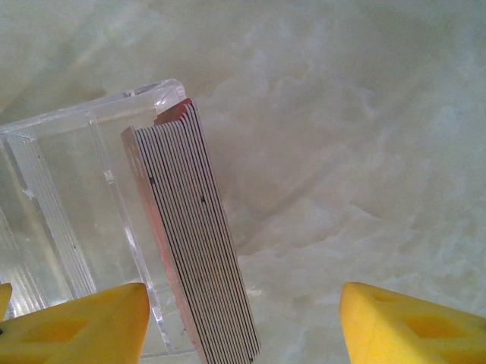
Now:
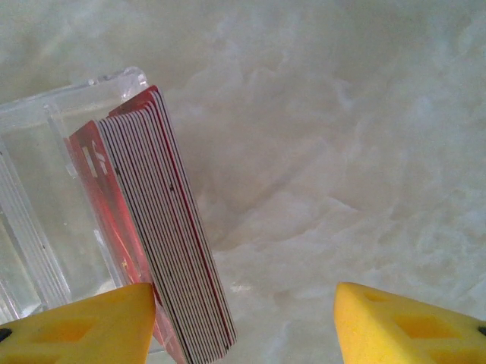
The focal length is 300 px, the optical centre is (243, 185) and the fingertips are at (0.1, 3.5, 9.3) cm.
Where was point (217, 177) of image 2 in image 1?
[241, 183]
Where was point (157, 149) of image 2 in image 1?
[190, 159]
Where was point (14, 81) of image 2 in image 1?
[52, 88]
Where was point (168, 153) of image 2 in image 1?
[200, 164]
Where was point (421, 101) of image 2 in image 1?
[445, 112]
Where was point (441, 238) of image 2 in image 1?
[463, 249]
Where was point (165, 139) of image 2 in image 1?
[198, 151]
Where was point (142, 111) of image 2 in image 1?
[177, 122]
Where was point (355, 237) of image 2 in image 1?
[376, 245]
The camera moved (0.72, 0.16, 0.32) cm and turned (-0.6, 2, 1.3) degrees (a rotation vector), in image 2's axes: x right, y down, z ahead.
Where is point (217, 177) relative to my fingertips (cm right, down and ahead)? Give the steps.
Same point in image 1: (241, 183)
Lens distortion: small
Corrected for the turn = (241, 183) rotated by (0.6, -2, -1.3) degrees = (230, 180)
Parallax in x = 230 - 217 = 13 px
Pixels from centre = 230 - 243 = -13 px
Depth = (focal length * move right - pixels from centre * move ahead) / parallax = (300 * 0.72 - (-13) * 0.32) / 13 = (216 - (-4.16)) / 13 = 220.16 / 13 = 16.9 cm
Right of the camera = (x - centre x) * depth / focal length = (217 - 243) * 16.9 / 300 = -1.5 cm
Down from the camera = (y - centre y) * depth / focal length = (177 - 185) * 16.9 / 300 = -0.5 cm
Offset = (right, down, depth) - fingertips = (-1.5, -0.5, 16.9) - (0.1, 3.5, 9.3) = (-1.6, -4.0, 7.6) cm
Would the fingertips close on that exact spot? no
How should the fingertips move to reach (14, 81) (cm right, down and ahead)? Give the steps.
Same point in image 1: (52, 88)
Lens distortion: small
Corrected for the turn = (52, 88) rotated by (0.6, -2, -1.3) degrees = (34, 87)
Parallax in x = 34 - 14 = 20 px
Pixels from centre = 34 - 243 = -209 px
Depth = (focal length * move right - pixels from centre * move ahead) / parallax = (300 * 0.72 - (-209) * 0.32) / 20 = (216 - (-66.88)) / 20 = 282.88 / 20 = 14.1 cm
Right of the camera ≈ -10.9 cm
Down from the camera ≈ -5.0 cm
Offset = (right, down, depth) - fingertips = (-10.9, -5.0, 14.1) - (0.1, 3.5, 9.3) = (-11.0, -8.5, 4.8) cm
Would the fingertips close on that exact spot? no
